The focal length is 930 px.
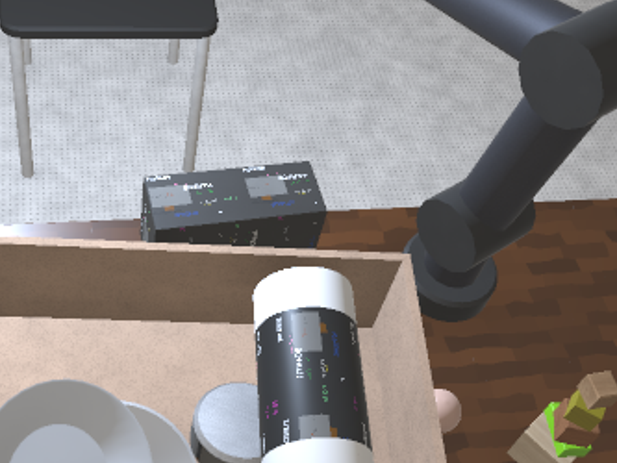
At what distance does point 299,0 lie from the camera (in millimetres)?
2713

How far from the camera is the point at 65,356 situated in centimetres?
84.4

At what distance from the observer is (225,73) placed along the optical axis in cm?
247.6

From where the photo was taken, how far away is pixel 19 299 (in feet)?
2.740

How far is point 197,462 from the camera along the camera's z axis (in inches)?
31.75

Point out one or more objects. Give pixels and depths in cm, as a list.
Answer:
- block (599,389): 76.4 cm
- can (228,432): 77.2 cm

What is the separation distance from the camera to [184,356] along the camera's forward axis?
0.866 meters

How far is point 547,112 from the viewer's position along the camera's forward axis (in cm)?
70.7
